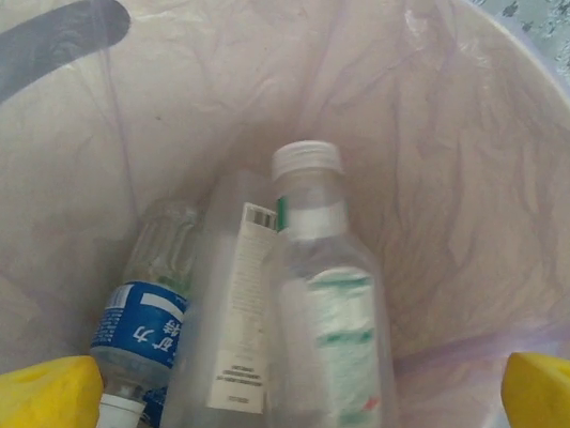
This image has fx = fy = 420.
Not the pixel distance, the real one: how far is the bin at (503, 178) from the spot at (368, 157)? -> About 0.098 m.
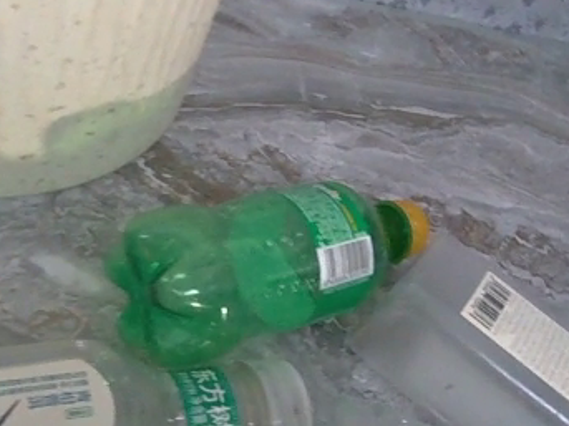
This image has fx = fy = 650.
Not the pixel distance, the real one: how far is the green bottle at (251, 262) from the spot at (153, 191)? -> About 0.101 m.
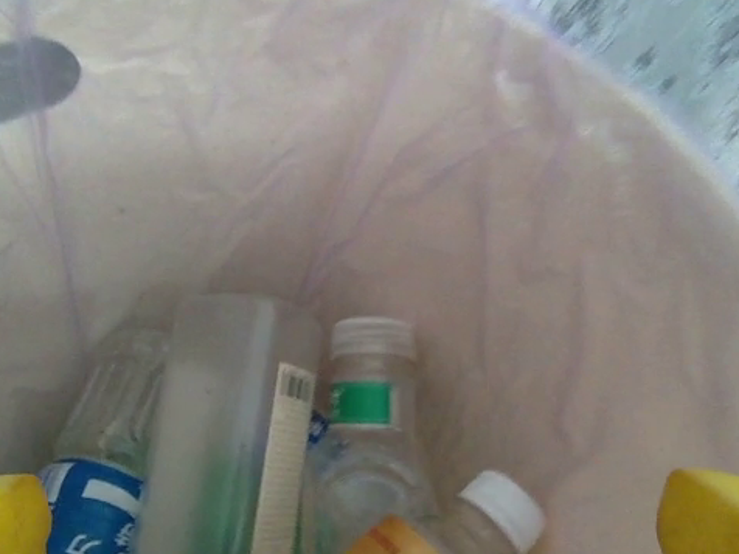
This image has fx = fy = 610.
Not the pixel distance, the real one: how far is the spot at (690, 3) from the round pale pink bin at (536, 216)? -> About 0.197 m.
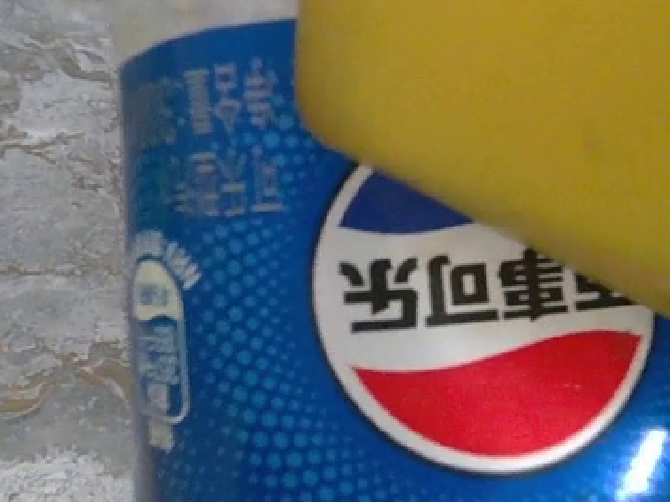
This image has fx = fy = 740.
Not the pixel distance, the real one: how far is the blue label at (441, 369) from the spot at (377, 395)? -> About 0.005 m.
